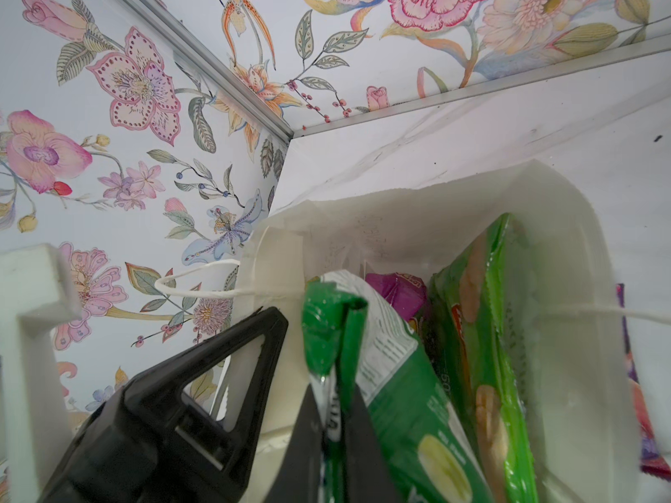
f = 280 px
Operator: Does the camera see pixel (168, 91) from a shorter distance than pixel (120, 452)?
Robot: No.
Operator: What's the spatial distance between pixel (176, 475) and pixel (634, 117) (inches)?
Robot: 20.2 in.
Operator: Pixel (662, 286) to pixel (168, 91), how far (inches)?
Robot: 29.6 in.
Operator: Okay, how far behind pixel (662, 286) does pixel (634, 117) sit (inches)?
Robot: 1.8 in.
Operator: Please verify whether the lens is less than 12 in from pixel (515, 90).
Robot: No.
